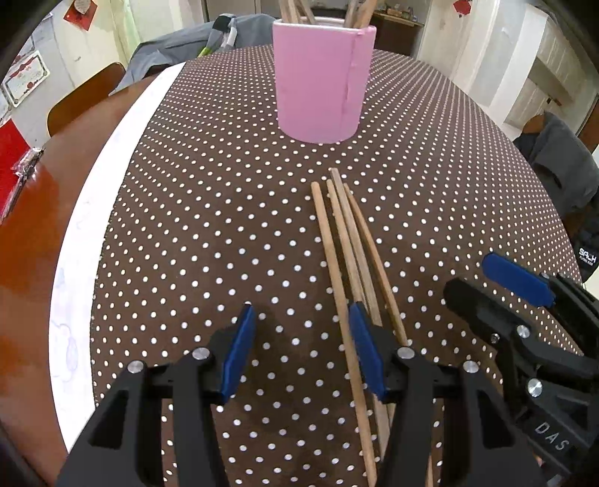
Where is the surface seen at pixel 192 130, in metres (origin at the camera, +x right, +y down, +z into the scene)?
(-0.120, -0.132, 0.208)

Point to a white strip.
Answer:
(86, 225)

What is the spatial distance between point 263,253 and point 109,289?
0.427ft

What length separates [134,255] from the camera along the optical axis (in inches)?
5.68

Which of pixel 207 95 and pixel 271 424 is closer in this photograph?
pixel 271 424

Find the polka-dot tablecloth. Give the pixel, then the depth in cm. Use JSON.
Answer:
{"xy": [210, 225], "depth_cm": 15.5}

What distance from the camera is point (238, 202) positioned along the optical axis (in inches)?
6.47

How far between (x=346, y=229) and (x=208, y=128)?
183 millimetres

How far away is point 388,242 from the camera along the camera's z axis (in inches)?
5.96

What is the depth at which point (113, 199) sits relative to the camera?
0.552ft

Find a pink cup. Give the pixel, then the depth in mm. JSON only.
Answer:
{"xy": [322, 79], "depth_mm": 135}

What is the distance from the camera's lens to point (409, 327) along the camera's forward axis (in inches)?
4.98

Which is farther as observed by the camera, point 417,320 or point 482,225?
point 482,225

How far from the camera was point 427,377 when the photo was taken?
60 mm

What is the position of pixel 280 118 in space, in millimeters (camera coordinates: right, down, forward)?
(-19, -124, 191)

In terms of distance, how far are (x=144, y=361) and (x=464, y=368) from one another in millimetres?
173

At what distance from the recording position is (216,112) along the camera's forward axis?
0.731ft

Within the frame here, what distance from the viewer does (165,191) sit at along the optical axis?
169mm

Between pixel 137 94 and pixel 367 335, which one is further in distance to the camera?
pixel 137 94

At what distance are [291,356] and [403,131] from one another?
0.791 ft
